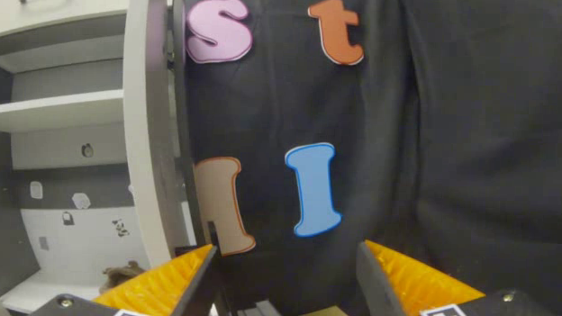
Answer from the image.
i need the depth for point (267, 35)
Around 819 millimeters
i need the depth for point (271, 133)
Around 831 millimeters
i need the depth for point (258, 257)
Around 834 millimeters
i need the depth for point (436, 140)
Around 830 millimeters
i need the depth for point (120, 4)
Around 378 millimeters
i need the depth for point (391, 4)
Around 913 millimeters
